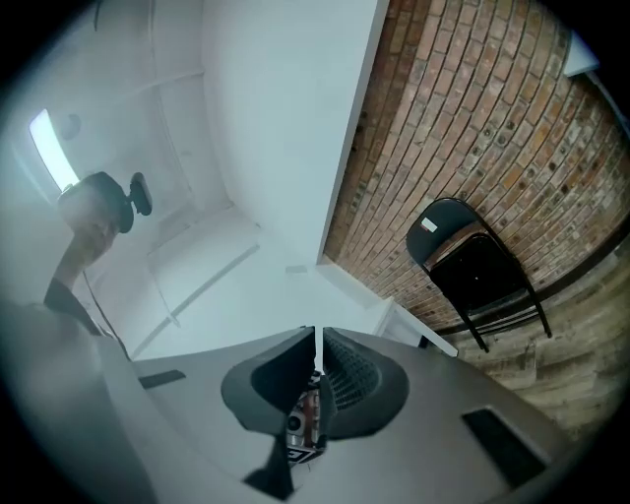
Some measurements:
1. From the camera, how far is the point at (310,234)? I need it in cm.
Its depth is about 117.4 centimetres.
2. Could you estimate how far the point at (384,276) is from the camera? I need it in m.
The camera is 1.118 metres from the point at (384,276).
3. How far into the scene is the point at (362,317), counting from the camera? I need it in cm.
115.2 centimetres, roughly.
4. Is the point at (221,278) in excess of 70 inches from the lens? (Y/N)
N
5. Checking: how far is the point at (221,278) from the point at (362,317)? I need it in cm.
Close to 137.8 centimetres.
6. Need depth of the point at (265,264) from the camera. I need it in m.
That's 1.468 metres.
